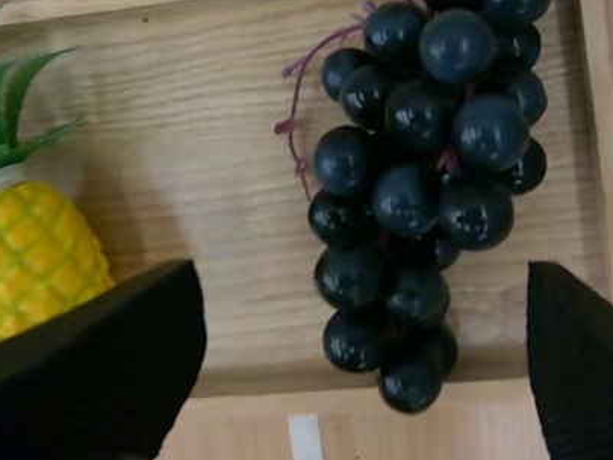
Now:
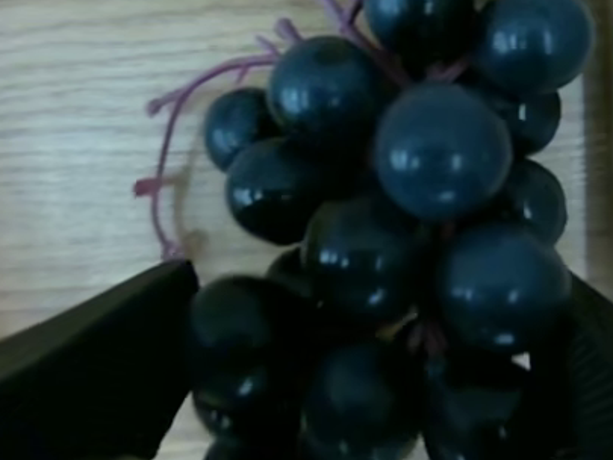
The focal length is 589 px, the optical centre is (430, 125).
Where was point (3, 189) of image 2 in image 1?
[188, 134]
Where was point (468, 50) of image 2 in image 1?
[477, 3]
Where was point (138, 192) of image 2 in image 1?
[277, 131]
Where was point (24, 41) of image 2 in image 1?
[201, 37]
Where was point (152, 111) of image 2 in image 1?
[286, 74]
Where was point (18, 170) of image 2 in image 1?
[197, 121]
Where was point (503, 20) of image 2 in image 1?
out of view
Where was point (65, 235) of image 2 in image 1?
[228, 161]
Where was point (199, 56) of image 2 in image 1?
[310, 37]
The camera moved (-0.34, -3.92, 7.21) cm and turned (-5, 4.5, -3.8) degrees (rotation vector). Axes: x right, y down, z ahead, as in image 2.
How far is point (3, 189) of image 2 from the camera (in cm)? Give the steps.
In image 1: (188, 134)
Lens distortion: too large to triangulate
Estimated depth ~ 14.7 cm
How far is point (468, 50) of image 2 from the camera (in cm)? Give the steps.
In image 1: (477, 3)
Lens distortion: small
Without the rotation = (477, 3) rotated by (5, -4.5, 3.8) degrees = (441, -49)
Parallax in y = -49 - 50 = -99 px
Pixels from centre = -49 - 125 = -174 px
Depth = (focal length * move down - pixels from centre * move ahead) / parallax = (589 * (-3.92) - (-174) * 7.21) / (-99) = (-2308.88 - (-1254.54)) / (-99) = -1054.34 / (-99) = 10.6 cm
